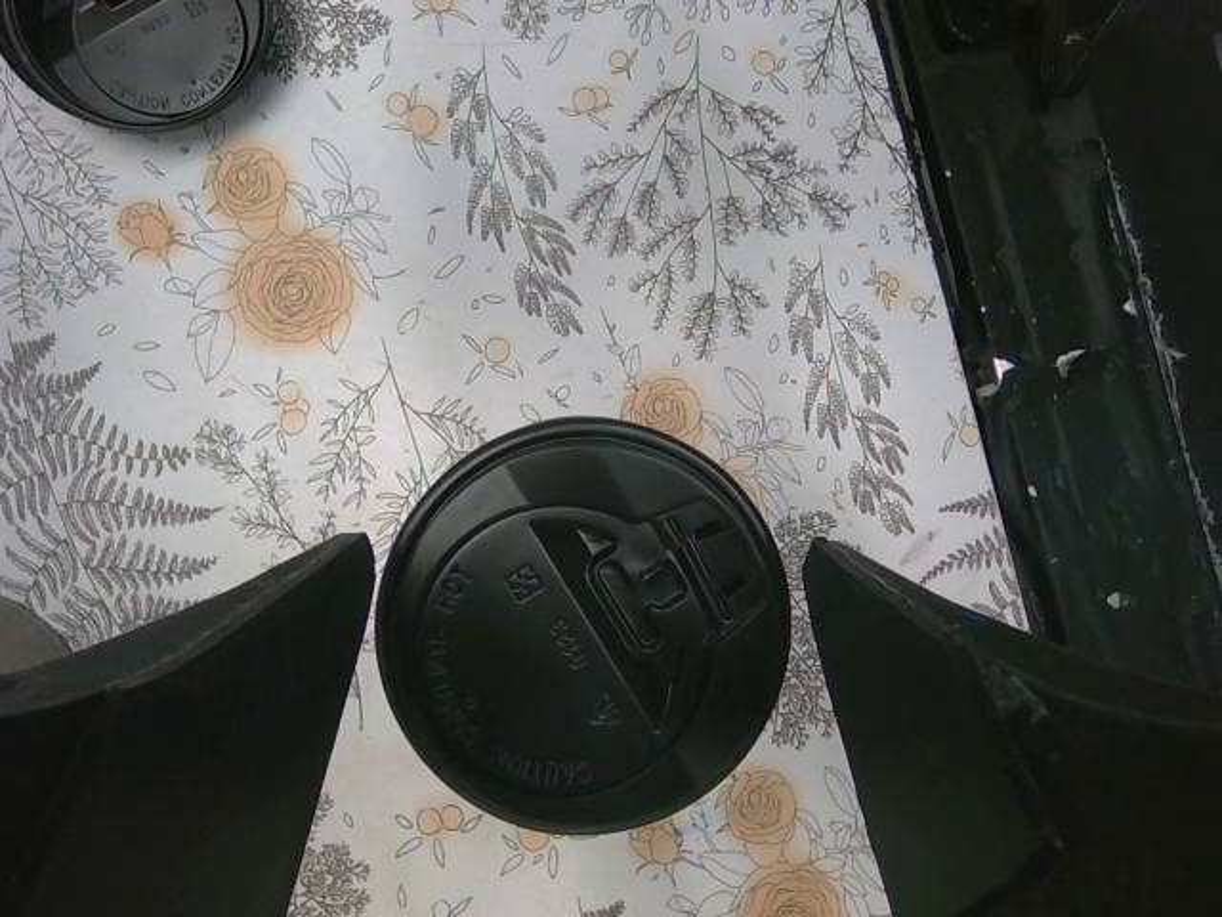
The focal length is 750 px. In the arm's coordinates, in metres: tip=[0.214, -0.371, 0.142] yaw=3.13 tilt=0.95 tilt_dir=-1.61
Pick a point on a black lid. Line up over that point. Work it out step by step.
Black lid: at (583, 600)
Spot straight below the gripper: (588, 555)
Error right in the picture: about -0.001 m
Error up in the picture: about -0.009 m
Picture right, in the arm's axes = (cos(yaw), sin(yaw)) = (cos(3.13), sin(3.13)) = (-1.000, 0.012)
Picture up, in the arm's axes = (-sin(yaw), cos(yaw)) = (-0.012, -1.000)
Move = error right * picture right + error up * picture up = -0.001 * (-1.000, 0.012) + (-0.009) * (-0.012, -1.000) = (0.001, 0.009) m
Target = tip + move = (0.214, -0.371) + (0.001, 0.009) = (0.215, -0.362) m
Length of the move = sqrt(0.001^2 + 0.009^2) = 0.009 m
Lined up before moving (within 0.02 m)? 0.009 < 0.02, so yes
